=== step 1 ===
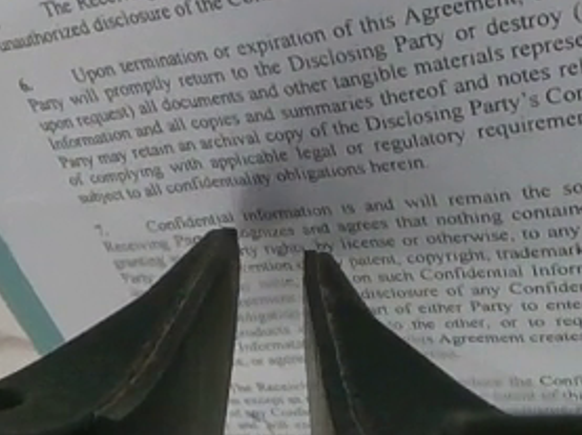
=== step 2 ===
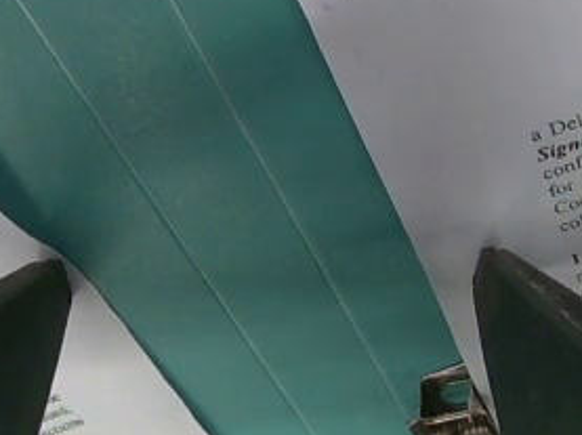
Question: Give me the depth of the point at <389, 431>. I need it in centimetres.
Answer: approximately 18.1 centimeters

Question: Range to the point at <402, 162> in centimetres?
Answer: approximately 13.7 centimeters

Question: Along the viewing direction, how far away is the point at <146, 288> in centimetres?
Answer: approximately 15.5 centimeters

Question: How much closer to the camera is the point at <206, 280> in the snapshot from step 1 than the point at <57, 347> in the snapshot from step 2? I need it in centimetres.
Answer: 2.9 centimeters

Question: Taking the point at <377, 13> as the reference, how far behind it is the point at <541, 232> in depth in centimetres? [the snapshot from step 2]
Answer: approximately 2.6 centimeters

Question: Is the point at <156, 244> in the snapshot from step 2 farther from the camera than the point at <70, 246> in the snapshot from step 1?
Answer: no

